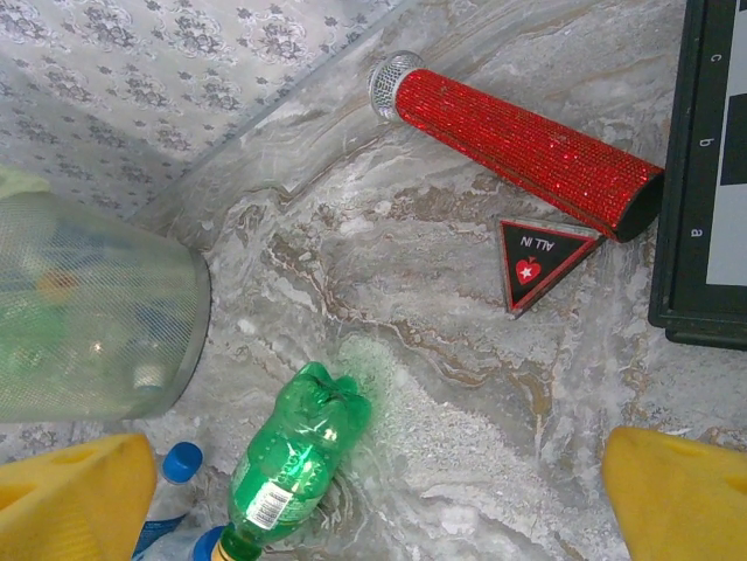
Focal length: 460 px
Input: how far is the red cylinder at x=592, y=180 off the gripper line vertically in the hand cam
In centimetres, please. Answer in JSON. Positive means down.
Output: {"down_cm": -2.2}
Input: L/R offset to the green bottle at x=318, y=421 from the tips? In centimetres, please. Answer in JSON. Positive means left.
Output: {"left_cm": 3.6}
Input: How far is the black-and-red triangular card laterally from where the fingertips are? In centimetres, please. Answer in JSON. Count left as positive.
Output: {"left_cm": -9.4}
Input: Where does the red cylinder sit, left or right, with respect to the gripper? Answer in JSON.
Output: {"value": "right"}
